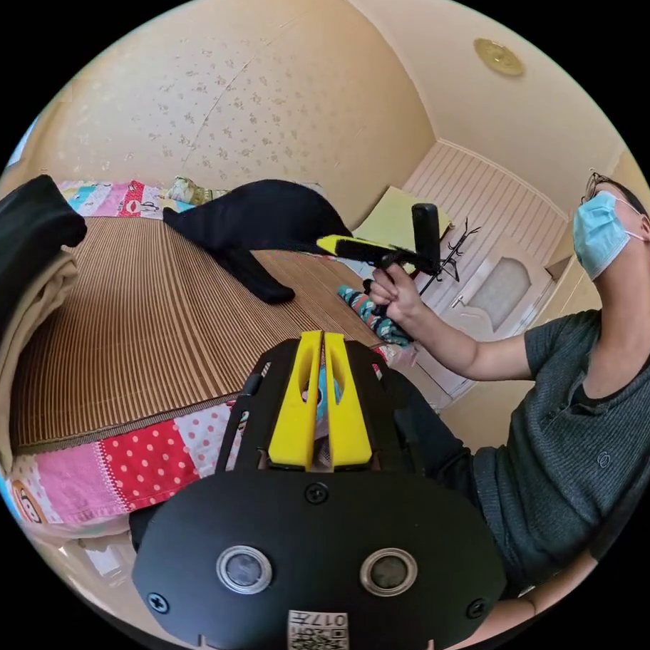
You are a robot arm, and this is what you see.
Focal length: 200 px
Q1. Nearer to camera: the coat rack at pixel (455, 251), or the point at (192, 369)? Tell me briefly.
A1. Going with the point at (192, 369).

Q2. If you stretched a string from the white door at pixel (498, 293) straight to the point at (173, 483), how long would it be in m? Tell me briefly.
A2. 3.072 m

